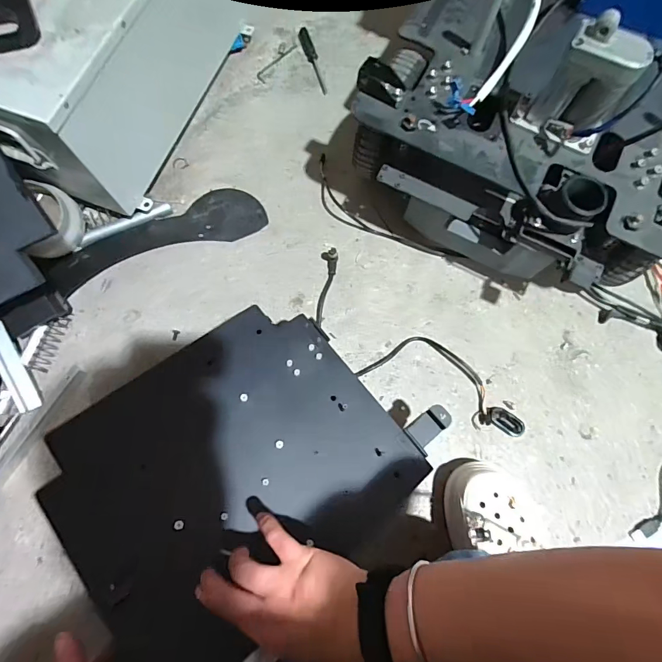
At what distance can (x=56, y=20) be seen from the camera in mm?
454

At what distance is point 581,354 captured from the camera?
1.915 feet

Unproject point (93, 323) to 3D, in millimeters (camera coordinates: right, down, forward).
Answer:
(-350, -12, 585)

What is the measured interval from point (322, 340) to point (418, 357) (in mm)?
169

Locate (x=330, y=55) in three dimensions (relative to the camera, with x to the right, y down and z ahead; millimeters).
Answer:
(-2, -489, 704)

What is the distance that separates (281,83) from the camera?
0.692 metres

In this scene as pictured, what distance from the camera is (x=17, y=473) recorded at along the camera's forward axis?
0.532m

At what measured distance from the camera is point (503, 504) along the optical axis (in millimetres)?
467

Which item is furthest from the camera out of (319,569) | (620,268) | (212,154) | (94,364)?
(212,154)

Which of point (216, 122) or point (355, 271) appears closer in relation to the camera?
point (355, 271)

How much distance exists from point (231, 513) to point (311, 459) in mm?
97

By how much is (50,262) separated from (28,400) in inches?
7.93

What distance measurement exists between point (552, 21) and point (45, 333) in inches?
32.22

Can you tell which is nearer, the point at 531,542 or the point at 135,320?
the point at 531,542

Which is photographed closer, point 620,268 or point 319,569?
point 319,569

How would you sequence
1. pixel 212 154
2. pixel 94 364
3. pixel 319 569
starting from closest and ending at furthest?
pixel 319 569 → pixel 94 364 → pixel 212 154

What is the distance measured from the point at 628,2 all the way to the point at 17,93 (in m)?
0.724

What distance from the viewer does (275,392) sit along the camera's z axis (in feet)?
1.501

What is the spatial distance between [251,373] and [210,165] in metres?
0.388

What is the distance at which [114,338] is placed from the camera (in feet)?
1.892

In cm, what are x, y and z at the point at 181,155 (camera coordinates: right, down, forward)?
(-24.9, -29.1, 65.9)

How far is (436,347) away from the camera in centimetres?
58.7

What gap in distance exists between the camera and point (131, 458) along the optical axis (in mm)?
403
